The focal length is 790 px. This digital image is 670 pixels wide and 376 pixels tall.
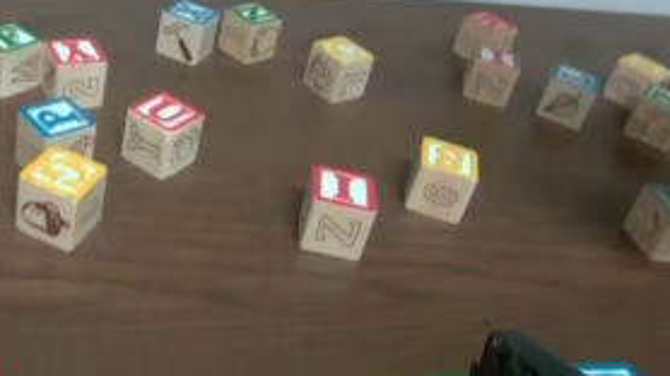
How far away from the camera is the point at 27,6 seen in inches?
20.16

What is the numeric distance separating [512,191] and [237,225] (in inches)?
6.97

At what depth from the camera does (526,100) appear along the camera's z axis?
591mm

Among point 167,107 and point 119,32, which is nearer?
point 167,107

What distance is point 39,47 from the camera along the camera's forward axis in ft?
1.377

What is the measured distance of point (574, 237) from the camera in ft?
1.515

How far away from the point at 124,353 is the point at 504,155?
293 millimetres

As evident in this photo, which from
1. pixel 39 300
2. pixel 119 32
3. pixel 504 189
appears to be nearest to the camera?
pixel 39 300

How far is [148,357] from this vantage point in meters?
0.309

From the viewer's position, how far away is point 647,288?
17.43 inches

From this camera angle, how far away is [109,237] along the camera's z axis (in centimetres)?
35.5

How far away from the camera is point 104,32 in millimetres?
511

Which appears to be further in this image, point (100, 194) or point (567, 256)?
point (567, 256)

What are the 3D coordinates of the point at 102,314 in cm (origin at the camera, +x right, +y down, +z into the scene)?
(-9.6, 5.3, 31.8)

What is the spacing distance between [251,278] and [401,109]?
0.207m

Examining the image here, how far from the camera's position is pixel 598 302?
42.2 centimetres

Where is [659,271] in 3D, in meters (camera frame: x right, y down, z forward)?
(0.166, 0.042, 0.458)

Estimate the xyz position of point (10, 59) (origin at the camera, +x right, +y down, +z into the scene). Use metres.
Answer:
(-0.178, -0.070, 0.405)

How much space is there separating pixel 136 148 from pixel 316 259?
108mm

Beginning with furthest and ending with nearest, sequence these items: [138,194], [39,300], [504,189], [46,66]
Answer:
[504,189], [46,66], [138,194], [39,300]

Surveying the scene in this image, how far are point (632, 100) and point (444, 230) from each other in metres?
0.256

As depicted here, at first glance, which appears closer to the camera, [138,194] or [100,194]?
[100,194]

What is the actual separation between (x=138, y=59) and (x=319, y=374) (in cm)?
25.9
